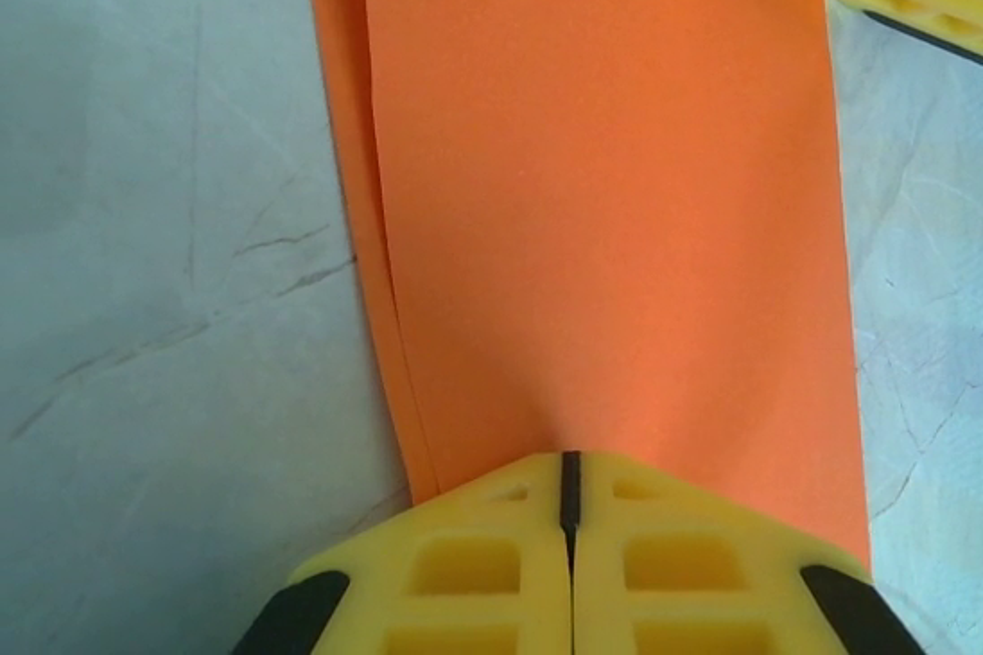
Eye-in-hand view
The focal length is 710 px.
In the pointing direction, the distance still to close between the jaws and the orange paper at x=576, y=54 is 2.1cm.
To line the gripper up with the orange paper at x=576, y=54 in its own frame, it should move 0.1cm to the right and 5.3cm up.
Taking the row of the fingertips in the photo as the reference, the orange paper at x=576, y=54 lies above it.
